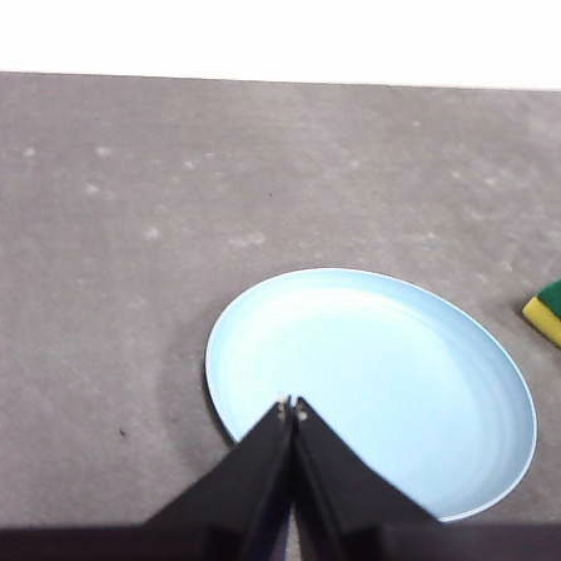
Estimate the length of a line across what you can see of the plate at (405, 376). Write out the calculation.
Actual size ~ 20.1 cm
Opposite edges: (217, 320), (534, 444)
Size in pixels = sqrt((534 - 217)**2 + (444 - 320)**2) = 340 px
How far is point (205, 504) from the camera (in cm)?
8.4
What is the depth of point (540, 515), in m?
0.319
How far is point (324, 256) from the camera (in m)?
0.480
